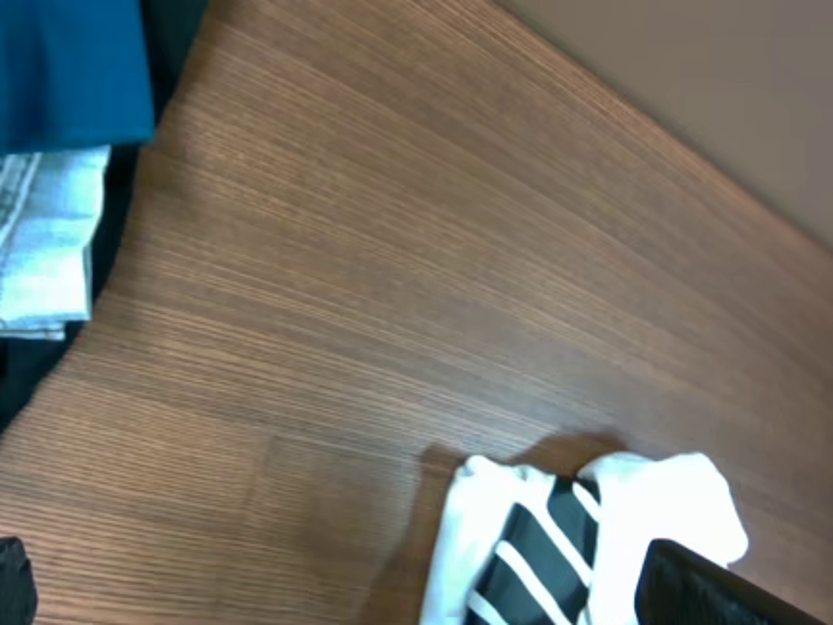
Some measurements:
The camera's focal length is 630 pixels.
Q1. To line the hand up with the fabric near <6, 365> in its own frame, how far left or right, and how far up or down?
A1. You'd move 4.8 inches to the left and 1.3 inches down.

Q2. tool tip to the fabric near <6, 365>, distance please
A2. Around 7.2 inches, I'd say.

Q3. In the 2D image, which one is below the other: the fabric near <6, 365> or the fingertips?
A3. In the 2D image, the fingertips are below the fabric near <6, 365>.

